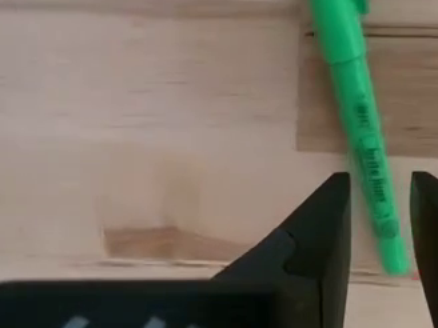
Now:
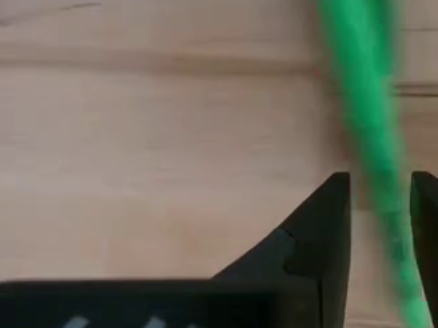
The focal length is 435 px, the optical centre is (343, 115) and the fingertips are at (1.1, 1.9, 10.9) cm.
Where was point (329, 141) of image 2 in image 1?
[310, 82]
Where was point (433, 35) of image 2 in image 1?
out of view
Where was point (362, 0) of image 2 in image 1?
out of view
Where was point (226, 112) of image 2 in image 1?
[212, 54]
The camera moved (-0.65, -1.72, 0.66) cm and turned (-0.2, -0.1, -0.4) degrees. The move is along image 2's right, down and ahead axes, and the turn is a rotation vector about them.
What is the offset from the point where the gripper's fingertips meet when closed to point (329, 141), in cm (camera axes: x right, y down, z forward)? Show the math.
In image 1: (310, 82)
Lens distortion: small
Without the rotation = (310, 82) rotated by (0.2, 0.1, 0.4) degrees = (311, 80)
Disparity in y = 80 - 141 = -61 px
Pixels from centre = 80 - 115 = -35 px
Depth = (focal length * move down - pixels from centre * move ahead) / disparity = (435 * (-1.72) - (-35) * 0.66) / (-61) = (-748.2 - (-23.1)) / (-61) = -725.1 / (-61) = 11.9 cm
Right of the camera = (x - centre x) * depth / focal length = (329 - 343) * 11.9 / 435 = -0.4 cm
Down from the camera = (y - centre y) * depth / focal length = (141 - 115) * 11.9 / 435 = 0.7 cm
Offset = (right, down, depth) - fingertips = (-0.4, 0.7, 11.9) - (1.1, 1.9, 10.9) = (-1.5, -1.2, 1.0) cm
Between the fingers? maybe
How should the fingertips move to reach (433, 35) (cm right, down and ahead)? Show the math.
In image 1: out of view, so can't triangulate
Depth by eye ~ 10.8 cm
Right of the camera = (x - centre x) * depth / focal length = (433 - 343) * 10.8 / 435 = 2.2 cm
Down from the camera = (y - centre y) * depth / focal length = (35 - 115) * 10.8 / 435 = -2.0 cm
Offset = (right, down, depth) - fingertips = (2.2, -2.0, 10.8) - (1.1, 1.9, 10.9) = (1.1, -3.9, -0.1) cm
Between the fingers? no
